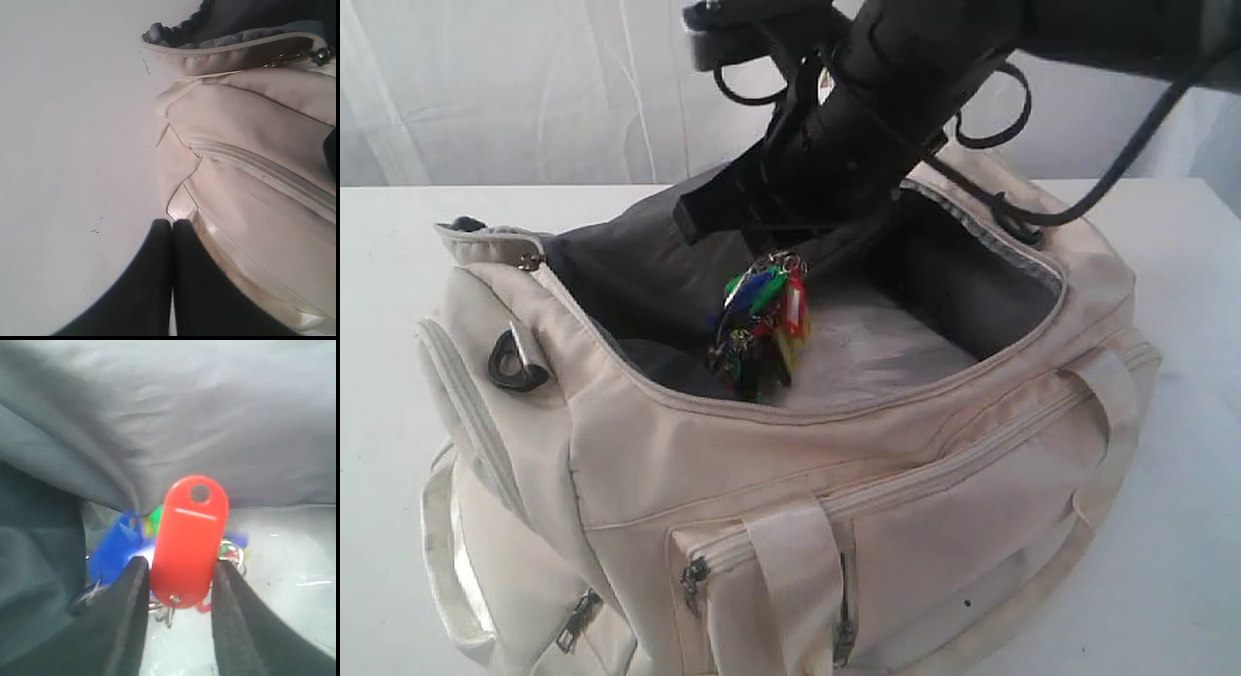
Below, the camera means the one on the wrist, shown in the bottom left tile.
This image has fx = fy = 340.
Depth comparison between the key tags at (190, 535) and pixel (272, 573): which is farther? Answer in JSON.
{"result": "pixel (272, 573)"}

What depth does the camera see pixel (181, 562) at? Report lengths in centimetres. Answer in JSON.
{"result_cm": 10.8}

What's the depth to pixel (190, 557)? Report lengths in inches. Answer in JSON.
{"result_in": 4.2}

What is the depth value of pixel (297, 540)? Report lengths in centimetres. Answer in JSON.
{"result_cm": 26.3}

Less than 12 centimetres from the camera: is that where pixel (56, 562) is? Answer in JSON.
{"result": false}

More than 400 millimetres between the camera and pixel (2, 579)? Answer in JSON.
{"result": false}

